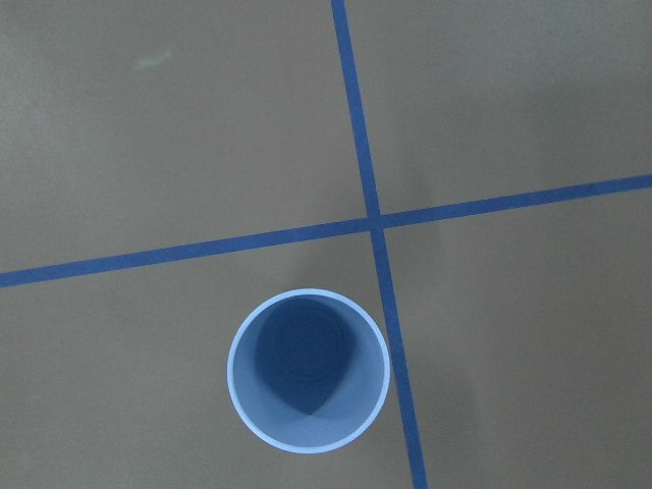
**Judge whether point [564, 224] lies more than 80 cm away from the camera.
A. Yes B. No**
B

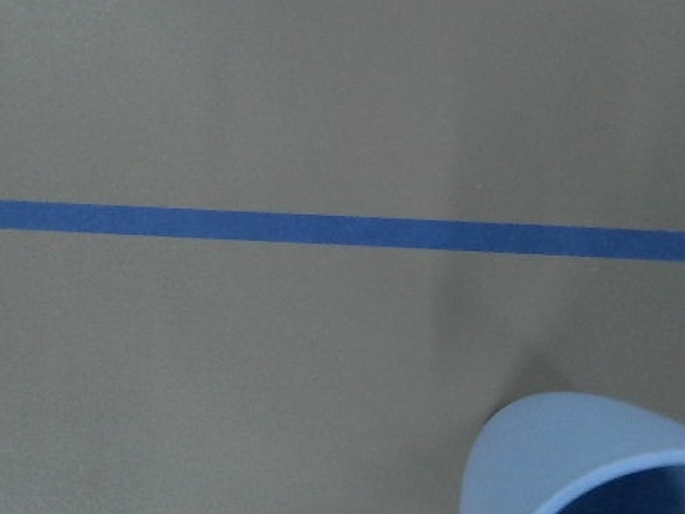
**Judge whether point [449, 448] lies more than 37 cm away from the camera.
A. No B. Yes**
A

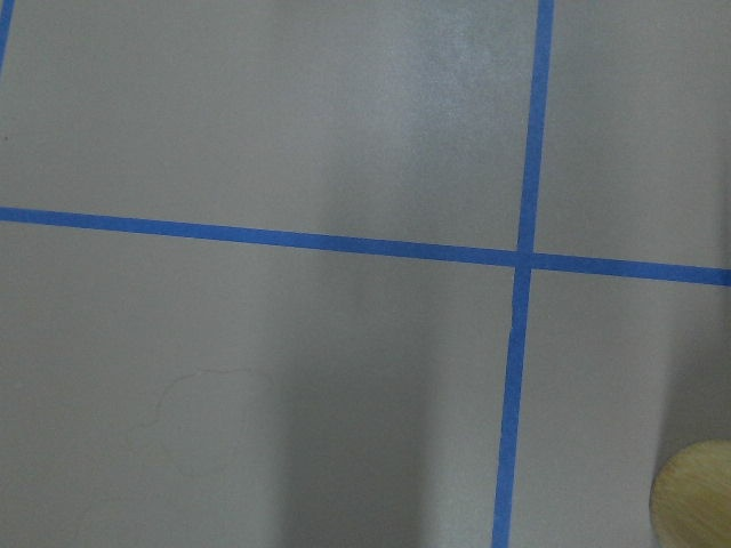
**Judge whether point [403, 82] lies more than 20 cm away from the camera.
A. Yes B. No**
A

